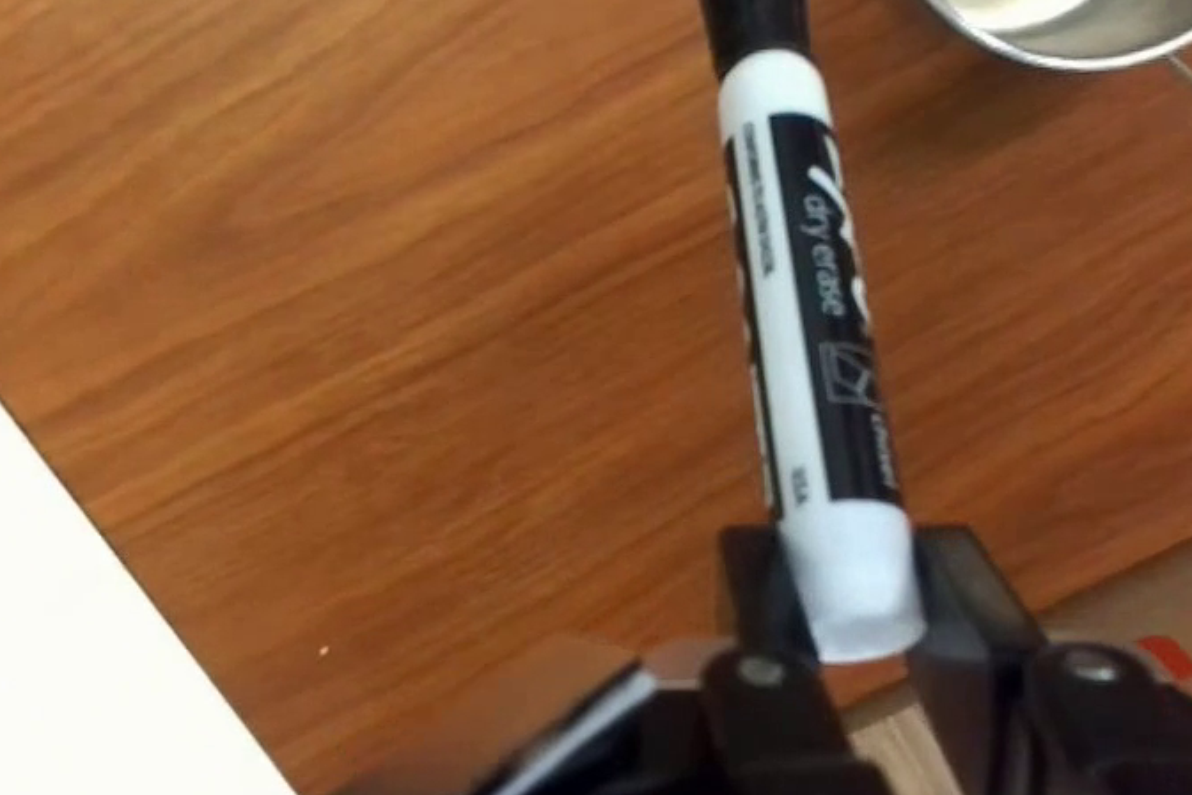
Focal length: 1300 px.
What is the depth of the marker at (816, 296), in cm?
17.0
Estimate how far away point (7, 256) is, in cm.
34.1
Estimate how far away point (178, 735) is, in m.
1.046
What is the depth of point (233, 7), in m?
0.322
